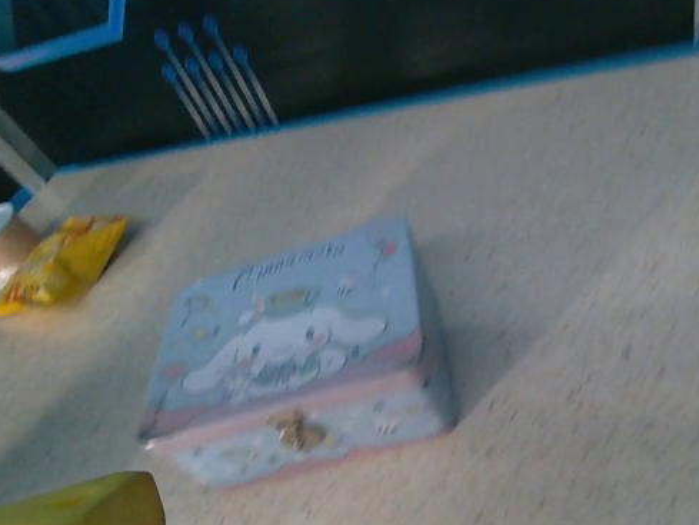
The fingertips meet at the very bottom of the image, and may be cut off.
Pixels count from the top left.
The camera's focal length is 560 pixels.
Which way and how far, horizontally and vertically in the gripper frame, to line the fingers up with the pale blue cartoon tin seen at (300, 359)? 0.075 meters to the left; 0.099 meters down
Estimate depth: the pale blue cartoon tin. approx. 0.312 meters
